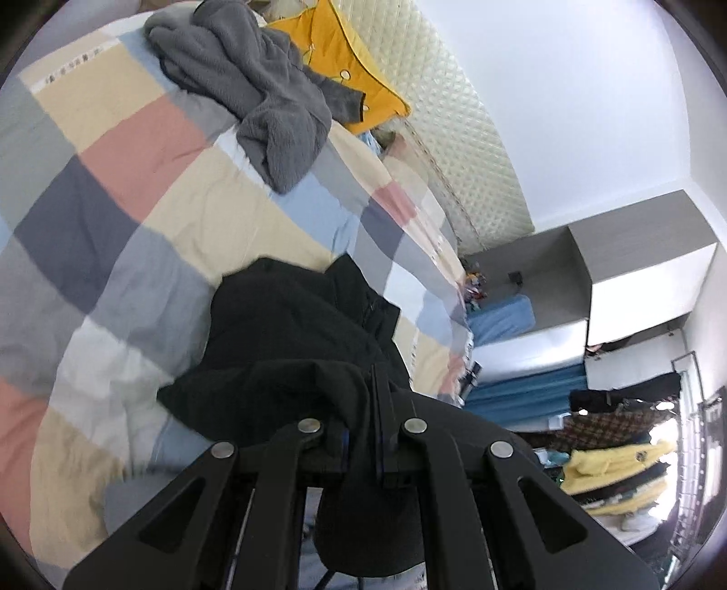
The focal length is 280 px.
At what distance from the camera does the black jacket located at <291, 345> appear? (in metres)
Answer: Close to 0.32 m.
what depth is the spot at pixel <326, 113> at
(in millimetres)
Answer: It's about 602 mm away.
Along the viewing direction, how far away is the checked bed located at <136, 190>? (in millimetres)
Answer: Somewhere near 288 mm.
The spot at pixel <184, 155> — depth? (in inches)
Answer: Approximately 15 in.
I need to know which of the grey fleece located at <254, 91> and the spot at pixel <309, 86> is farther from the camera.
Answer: The spot at pixel <309, 86> sits farther back.
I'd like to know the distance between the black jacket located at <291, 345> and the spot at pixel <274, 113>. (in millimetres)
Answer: Just about 453 mm.
